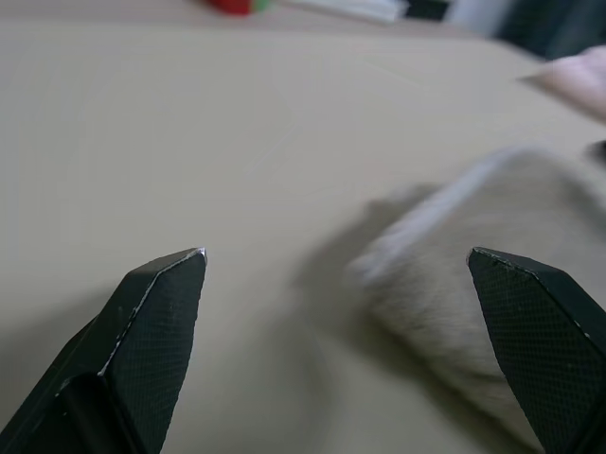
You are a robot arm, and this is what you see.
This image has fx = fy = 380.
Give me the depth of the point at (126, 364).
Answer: 60 mm
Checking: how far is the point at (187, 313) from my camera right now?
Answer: 85 mm
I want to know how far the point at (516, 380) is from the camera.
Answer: 78 mm
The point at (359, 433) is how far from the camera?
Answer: 98 mm
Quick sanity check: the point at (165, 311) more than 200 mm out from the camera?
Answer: no
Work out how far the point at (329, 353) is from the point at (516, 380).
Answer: 52 mm
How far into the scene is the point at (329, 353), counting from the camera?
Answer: 114 mm
